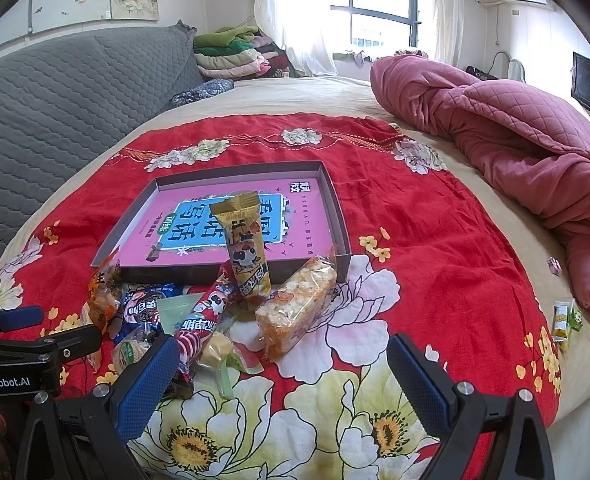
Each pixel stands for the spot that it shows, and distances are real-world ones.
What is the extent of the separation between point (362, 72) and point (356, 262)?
9.558 feet

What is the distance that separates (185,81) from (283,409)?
1.760 m

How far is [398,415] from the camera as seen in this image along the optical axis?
0.467ft

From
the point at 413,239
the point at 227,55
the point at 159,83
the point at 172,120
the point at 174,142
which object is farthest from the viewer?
the point at 227,55

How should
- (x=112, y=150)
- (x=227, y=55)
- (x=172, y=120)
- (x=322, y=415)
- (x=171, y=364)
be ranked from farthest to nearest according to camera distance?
(x=227, y=55)
(x=172, y=120)
(x=112, y=150)
(x=322, y=415)
(x=171, y=364)

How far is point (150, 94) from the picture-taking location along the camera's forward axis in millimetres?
962

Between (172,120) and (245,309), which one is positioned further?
(172,120)

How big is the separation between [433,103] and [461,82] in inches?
5.92

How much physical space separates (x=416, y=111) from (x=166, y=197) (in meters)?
0.722

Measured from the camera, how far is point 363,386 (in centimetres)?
16.1

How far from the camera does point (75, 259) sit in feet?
0.905

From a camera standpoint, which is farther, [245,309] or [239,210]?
[245,309]

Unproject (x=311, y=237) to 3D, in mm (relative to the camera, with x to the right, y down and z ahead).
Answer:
(20, -2, 297)

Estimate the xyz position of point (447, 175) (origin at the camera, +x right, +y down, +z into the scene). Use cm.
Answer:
(32.5, -14.5, 45.2)

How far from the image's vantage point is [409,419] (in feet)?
0.454

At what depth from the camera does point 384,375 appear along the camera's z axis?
0.544 ft

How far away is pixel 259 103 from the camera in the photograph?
0.896 m

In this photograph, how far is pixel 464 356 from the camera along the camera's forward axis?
180 millimetres

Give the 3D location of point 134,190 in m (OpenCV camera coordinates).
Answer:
(-0.309, -0.103, 0.408)

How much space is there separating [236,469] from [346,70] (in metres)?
3.083

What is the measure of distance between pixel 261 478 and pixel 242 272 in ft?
0.541

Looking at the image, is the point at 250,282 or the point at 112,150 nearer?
the point at 250,282

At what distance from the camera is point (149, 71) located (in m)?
0.928
